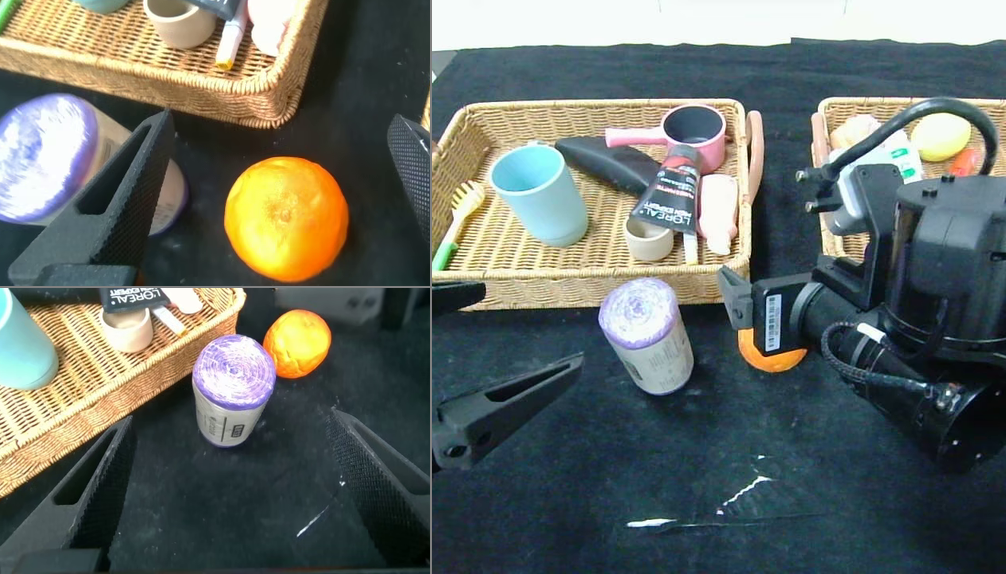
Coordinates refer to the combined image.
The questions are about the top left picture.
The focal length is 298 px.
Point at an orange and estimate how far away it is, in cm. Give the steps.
Position in the image: (286, 217)
Edges: (224, 213), (348, 225)
Size in the image = √((348 - 224)² + (225 - 213)²) = 125 px
Physical size ≈ 6.8 cm
Depth = focal length × physical size / size in the image = 298 × 6.8 / 125 = 16.2 cm
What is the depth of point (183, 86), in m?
0.204
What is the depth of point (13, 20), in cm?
35.5
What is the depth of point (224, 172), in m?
0.237
